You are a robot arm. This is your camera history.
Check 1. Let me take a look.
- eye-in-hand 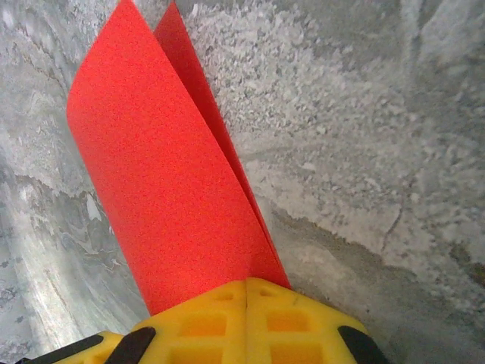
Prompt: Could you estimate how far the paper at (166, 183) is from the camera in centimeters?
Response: 11.3

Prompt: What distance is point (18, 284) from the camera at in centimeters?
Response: 57.5

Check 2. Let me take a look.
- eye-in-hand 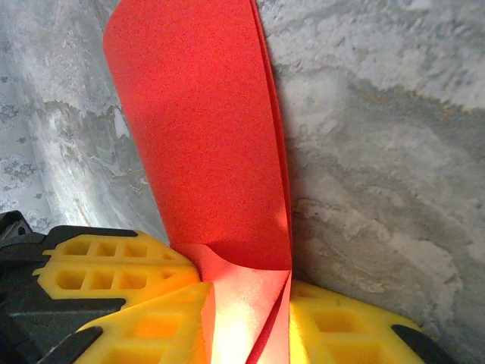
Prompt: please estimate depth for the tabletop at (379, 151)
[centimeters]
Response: 6.2

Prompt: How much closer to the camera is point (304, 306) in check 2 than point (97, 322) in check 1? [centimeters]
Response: 16.4

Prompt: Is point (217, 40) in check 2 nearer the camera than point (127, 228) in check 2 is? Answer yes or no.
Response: Yes.

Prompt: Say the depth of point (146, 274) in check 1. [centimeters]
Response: 14.6

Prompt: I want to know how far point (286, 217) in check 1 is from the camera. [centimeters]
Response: 8.0

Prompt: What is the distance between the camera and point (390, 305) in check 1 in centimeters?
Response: 6.4

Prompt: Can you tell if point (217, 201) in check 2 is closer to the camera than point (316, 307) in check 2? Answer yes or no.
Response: No.

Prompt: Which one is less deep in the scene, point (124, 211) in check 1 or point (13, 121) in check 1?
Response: point (124, 211) in check 1

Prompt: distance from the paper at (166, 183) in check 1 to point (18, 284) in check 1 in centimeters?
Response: 65.1

